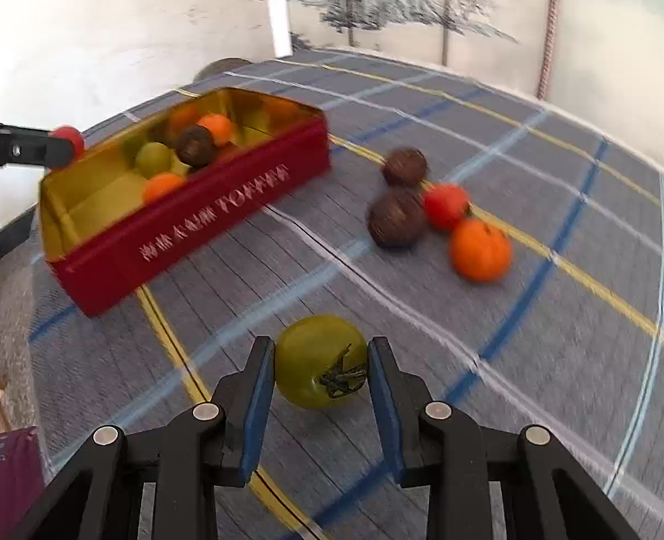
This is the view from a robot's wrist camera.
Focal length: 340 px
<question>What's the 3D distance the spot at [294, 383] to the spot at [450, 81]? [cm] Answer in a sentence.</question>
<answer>distance from the spot at [294, 383] to the spot at [450, 81] is roughly 53.7 cm</answer>
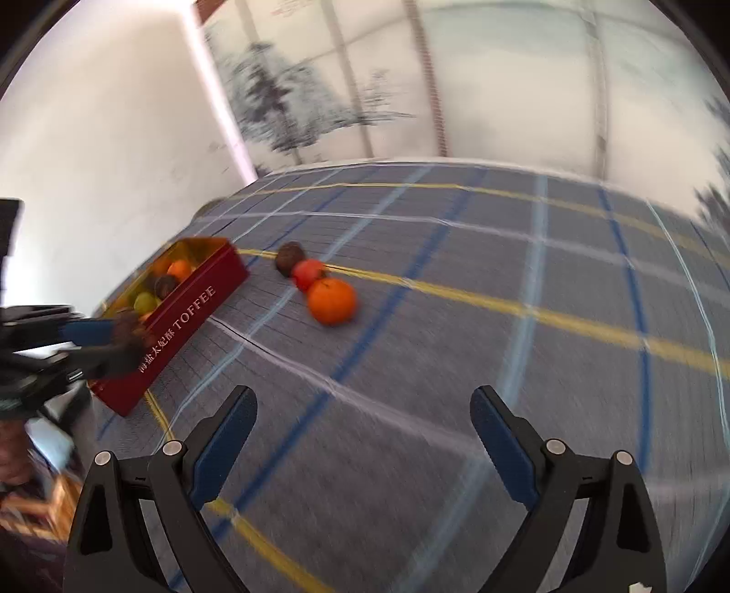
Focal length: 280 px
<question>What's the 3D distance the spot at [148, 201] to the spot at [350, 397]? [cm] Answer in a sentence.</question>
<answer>distance from the spot at [148, 201] to the spot at [350, 397] is roughly 182.9 cm</answer>
